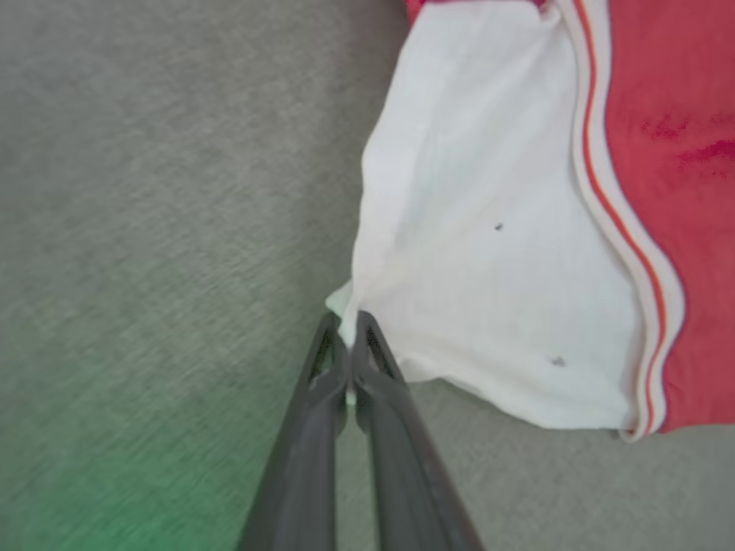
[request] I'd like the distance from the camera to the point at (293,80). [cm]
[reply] 12.6 cm
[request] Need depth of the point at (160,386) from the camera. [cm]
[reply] 9.8 cm
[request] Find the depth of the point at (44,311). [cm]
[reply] 9.3 cm
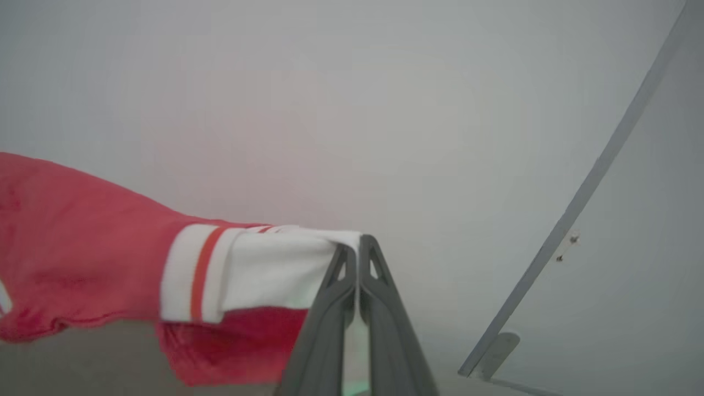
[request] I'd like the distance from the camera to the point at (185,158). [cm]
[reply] 35.1 cm
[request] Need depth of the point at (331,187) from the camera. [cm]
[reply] 33.4 cm
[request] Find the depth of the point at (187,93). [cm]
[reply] 35.7 cm
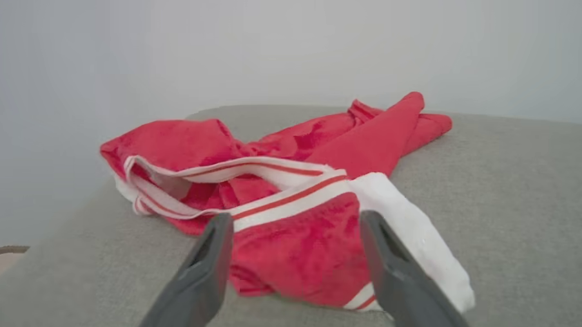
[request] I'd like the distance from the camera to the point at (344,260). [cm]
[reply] 17.8 cm
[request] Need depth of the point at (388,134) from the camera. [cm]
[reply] 32.3 cm
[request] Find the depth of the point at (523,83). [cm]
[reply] 52.5 cm
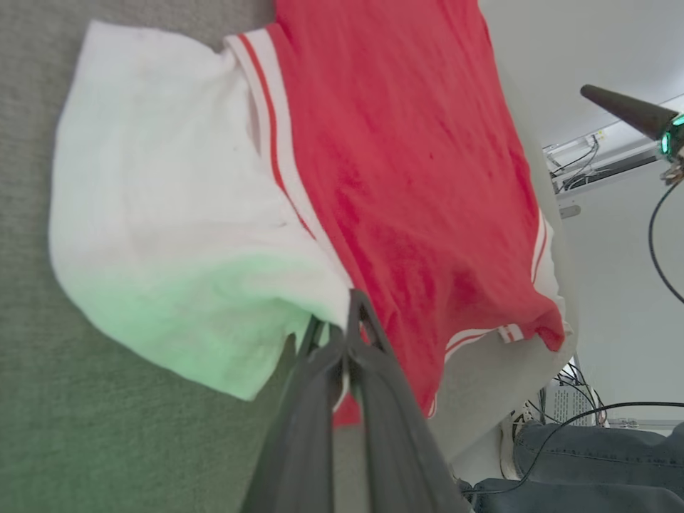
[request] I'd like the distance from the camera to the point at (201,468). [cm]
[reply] 12.1 cm
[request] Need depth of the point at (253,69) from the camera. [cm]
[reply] 14.2 cm
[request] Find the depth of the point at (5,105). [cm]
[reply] 9.0 cm
